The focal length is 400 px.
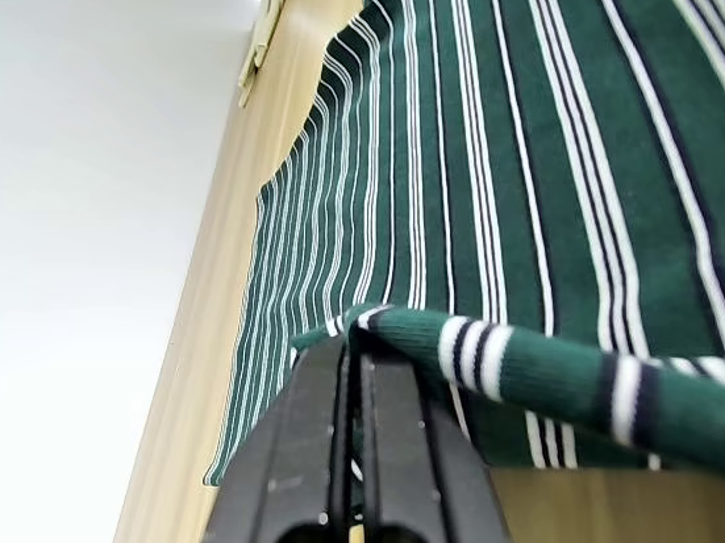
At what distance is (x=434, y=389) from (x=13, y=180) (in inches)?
32.73

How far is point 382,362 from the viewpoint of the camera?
0.08 metres

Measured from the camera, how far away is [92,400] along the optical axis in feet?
2.00

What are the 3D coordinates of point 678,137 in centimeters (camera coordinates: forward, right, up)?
(11.1, 8.3, 3.5)

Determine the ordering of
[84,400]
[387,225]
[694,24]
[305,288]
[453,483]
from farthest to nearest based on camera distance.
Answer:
[84,400], [305,288], [387,225], [694,24], [453,483]

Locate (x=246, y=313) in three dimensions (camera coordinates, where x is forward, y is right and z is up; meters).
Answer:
(0.357, -0.106, -0.039)

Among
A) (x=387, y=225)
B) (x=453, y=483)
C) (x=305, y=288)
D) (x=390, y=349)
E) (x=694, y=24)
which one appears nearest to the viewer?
(x=453, y=483)

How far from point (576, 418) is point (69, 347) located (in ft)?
2.46

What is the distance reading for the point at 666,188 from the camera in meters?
0.11

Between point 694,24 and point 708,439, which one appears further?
point 694,24

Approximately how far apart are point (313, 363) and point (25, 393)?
70.9 centimetres

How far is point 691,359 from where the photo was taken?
0.09 meters

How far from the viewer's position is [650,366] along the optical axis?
0.228 ft

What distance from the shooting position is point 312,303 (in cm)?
24.4

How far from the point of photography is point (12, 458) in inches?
20.76

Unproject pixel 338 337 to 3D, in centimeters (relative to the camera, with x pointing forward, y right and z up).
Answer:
(8.6, -0.5, -1.4)

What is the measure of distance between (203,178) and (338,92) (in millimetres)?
608

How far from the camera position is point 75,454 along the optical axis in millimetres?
573

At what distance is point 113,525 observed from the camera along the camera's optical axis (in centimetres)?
57.2

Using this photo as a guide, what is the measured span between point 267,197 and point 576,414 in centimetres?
38.2

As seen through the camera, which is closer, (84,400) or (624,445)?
(624,445)

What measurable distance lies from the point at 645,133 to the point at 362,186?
14.2 cm

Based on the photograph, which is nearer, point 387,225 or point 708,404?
point 708,404
